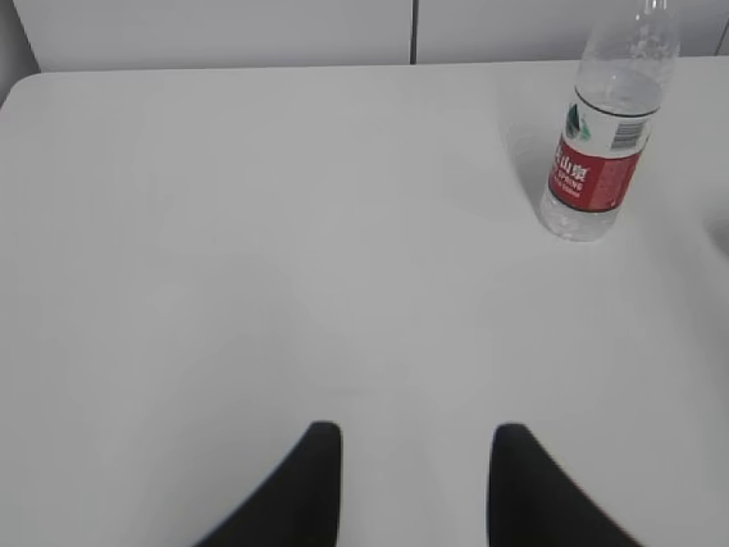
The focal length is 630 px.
If the bottle @ (604, 141) were pushed farther away from the gripper in the camera view, which side of the gripper would it end up on, left or right?
a) right
b) left
a
Is more or less of the bottle @ (604, 141) found on the photo's right half than on its left half?
a) less
b) more
b
